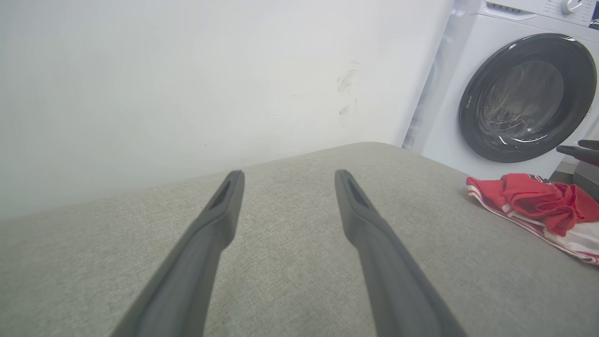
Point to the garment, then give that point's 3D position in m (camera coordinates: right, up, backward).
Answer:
(537,206), at (0.313, -0.062, -0.280)

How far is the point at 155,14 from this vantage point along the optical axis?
1.153 ft

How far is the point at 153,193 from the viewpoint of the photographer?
269 mm

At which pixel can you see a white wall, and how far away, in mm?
[186, 84], 421 mm

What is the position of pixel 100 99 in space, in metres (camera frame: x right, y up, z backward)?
(-0.311, 0.094, -0.352)

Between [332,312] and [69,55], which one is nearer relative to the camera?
[332,312]

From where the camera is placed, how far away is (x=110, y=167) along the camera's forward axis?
15.56 inches

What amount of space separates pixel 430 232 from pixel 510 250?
0.10m

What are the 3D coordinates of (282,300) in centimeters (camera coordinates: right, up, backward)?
(-1.0, -10.0, -16.0)

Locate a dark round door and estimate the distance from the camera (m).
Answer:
[528,98], 0.847 m

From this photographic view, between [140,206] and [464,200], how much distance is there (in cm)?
42.5

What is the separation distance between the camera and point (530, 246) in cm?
25.6

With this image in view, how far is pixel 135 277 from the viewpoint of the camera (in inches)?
6.33

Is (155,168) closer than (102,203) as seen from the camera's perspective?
No

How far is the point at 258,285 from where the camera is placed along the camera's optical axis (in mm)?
168

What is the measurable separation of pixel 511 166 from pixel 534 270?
105.4 cm

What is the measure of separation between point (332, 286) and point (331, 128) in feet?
1.91

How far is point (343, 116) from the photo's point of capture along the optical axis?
2.397 ft

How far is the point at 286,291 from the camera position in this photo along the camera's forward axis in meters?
0.17
